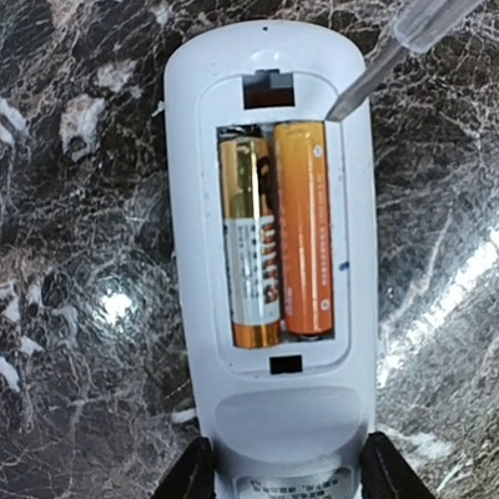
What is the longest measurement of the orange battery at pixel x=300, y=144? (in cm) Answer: 4
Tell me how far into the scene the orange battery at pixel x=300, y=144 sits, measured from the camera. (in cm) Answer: 8
